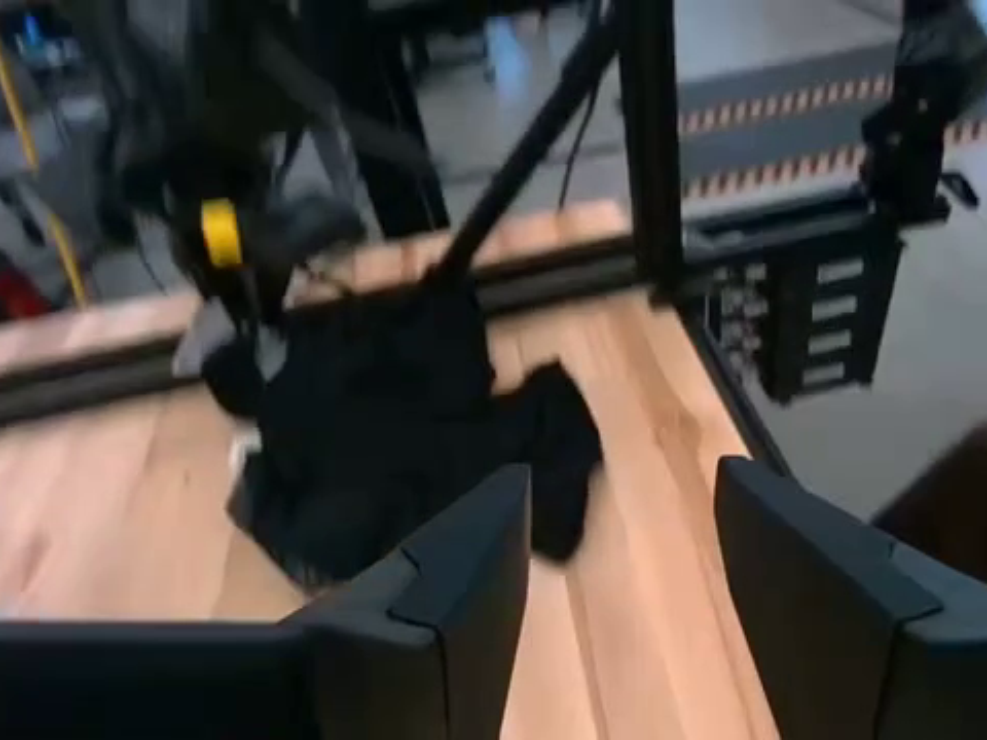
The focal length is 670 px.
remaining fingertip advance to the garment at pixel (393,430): 30.6 centimetres.
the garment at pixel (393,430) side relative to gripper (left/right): Left.
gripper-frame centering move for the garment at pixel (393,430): Left by 12.9 centimetres and down by 12.9 centimetres.
